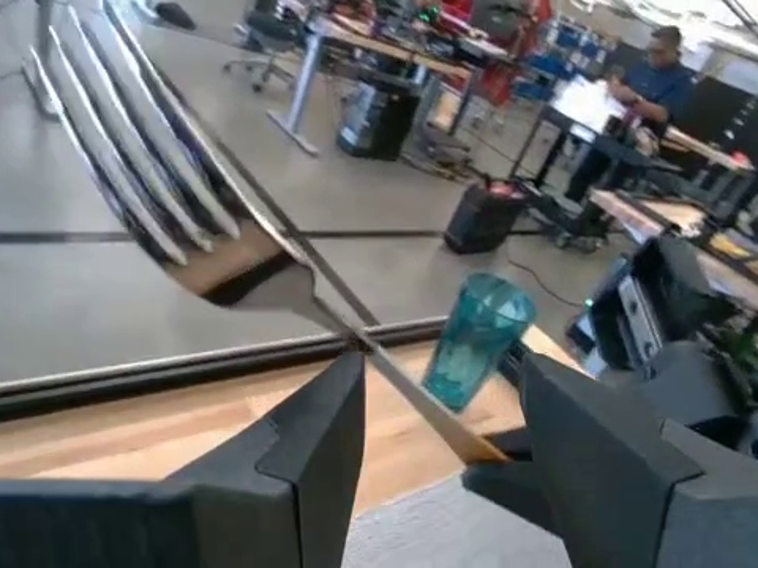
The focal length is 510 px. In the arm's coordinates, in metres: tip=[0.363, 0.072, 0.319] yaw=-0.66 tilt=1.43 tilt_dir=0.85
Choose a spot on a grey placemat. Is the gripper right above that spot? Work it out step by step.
Grey placemat: at (441, 527)
Going straight down, the gripper lands: below the image
Offset right in the image ~ 0.169 m
Offset up in the image ~ 0.224 m
Image right, in the arm's axes = (cos(yaw), sin(yaw)) = (cos(-0.66), sin(-0.66)) = (0.790, -0.613)
Image up, in the arm's axes = (-sin(yaw), cos(yaw)) = (0.613, 0.790)
Move = offset right * image right + offset up * image up = 0.169 * (0.790, -0.613) + 0.224 * (0.613, 0.790) = (0.271, 0.073) m
Goal = tip + move = (0.363, 0.072) + (0.271, 0.073) = (0.634, 0.145) m
Length of the move = sqrt(0.271**2 + 0.073**2) = 0.281 m
Lined up (within 0.02 m)? 0.281 >= 0.02, so no
